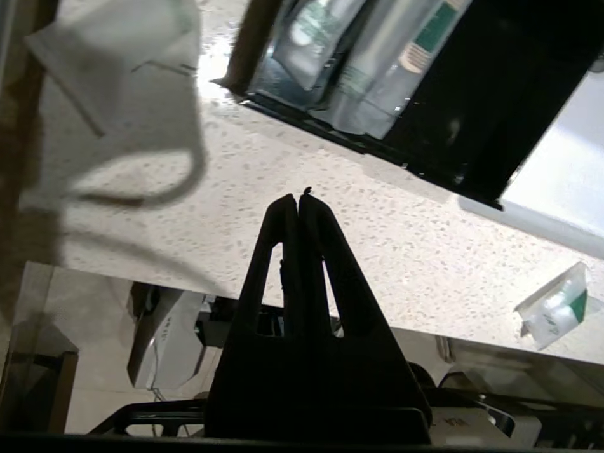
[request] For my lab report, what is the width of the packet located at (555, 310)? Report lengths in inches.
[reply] Something like 2.0 in.
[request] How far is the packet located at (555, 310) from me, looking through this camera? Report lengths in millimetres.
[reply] Close to 416 mm.
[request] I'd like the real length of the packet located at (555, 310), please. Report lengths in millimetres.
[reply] My estimate is 81 mm.
